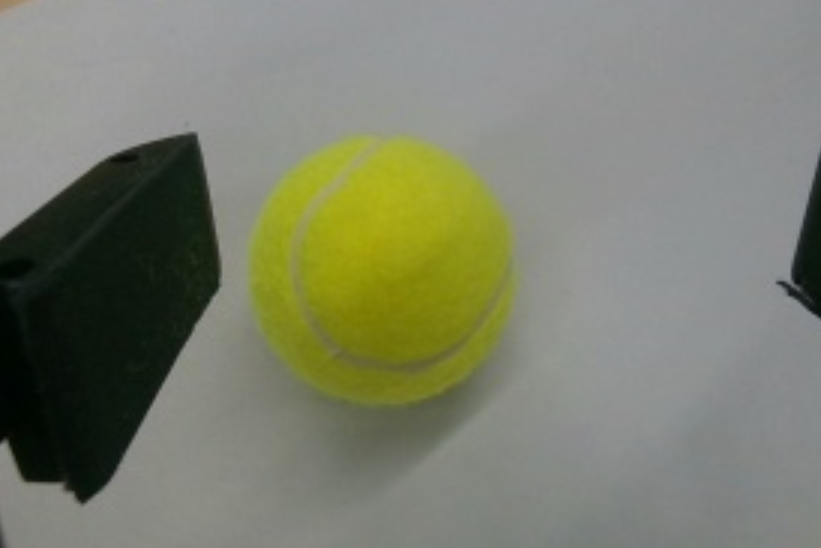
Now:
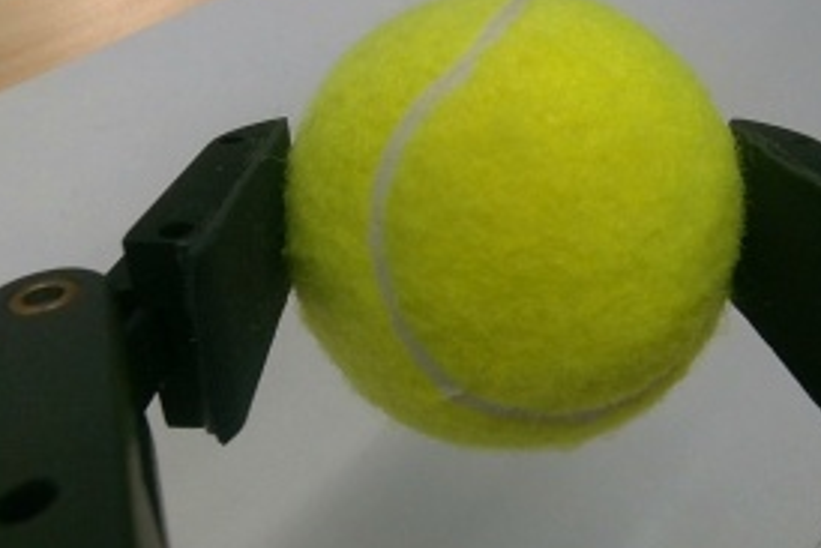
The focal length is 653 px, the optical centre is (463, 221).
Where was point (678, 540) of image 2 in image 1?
[685, 539]
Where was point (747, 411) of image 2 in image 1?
[768, 405]
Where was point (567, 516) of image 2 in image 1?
[569, 508]
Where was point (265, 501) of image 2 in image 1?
[249, 477]
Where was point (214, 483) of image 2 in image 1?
[195, 455]
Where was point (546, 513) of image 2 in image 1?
[547, 504]
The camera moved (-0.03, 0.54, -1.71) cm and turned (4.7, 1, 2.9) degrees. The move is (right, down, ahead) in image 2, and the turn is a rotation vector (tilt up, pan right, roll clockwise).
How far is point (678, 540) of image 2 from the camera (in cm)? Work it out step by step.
Match in image 1: (685, 539)
Lens distortion: small
With the camera's turn undone = (685, 539) rotated by (-4.7, -1, -2.9) degrees = (700, 594)
Disparity in y = 594 − 540 = 54 px
Pixels from centre = 594 − 221 = 373 px
Depth = (focal length × move down − pixels from centre × move ahead) ÷ disparity = (653 × 0.54 − 373 × (-1.71)) ÷ 54 = (352.62 − (-637.83)) ÷ 54 = 990.45 ÷ 54 = 18.3 cm
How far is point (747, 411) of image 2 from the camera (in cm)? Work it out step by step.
Match in image 1: (768, 405)
Lens distortion: small
With the camera's turn undone = (768, 405) rotated by (-4.7, -1, -2.9) degrees = (772, 447)
Disparity in y = 447 − 411 = 36 px
Pixels from centre = 447 − 221 = 226 px
Depth = (focal length × move down − pixels from centre × move ahead) ÷ disparity = (653 × 0.54 − 226 × (-1.71)) ÷ 36 = (352.62 − (-386.46)) ÷ 36 = 739.08 ÷ 36 = 20.5 cm
